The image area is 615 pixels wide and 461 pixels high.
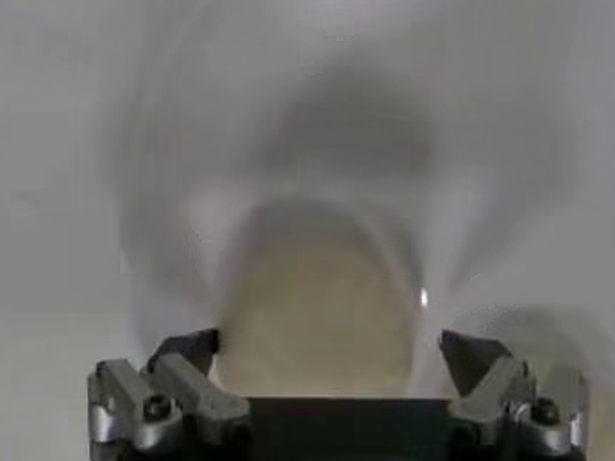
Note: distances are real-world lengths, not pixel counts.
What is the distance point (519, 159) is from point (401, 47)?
0.069 m

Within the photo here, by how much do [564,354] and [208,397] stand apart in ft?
0.564

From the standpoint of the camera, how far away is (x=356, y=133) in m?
0.244

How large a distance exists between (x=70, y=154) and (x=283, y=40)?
0.331 feet

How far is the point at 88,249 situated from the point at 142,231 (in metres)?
0.024

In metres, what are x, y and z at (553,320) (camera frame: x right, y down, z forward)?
(0.107, 0.039, 0.257)

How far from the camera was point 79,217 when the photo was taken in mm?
246

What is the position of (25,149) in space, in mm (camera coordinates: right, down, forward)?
(-118, -34, 243)

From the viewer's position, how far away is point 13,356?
252 millimetres

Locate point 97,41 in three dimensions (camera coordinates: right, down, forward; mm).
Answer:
(-87, -78, 239)

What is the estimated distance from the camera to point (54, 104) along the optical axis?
0.791 ft

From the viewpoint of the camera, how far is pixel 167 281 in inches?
9.80

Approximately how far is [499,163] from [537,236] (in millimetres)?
36

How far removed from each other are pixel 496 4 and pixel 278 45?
9.2 cm

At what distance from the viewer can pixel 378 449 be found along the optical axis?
0.145m

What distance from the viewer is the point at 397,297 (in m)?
0.251

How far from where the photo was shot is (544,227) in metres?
0.251

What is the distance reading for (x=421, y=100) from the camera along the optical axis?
243 mm
